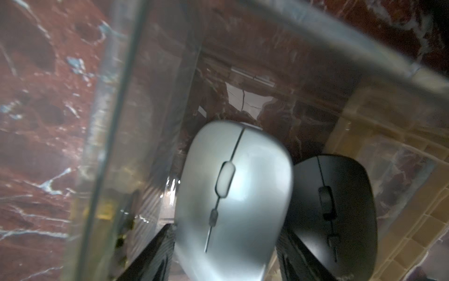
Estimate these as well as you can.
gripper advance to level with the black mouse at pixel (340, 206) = 6 mm
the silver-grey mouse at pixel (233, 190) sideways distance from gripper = 4 mm to the right
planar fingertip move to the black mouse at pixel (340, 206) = 71 mm to the right / 11 mm up
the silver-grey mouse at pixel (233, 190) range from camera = 77 mm
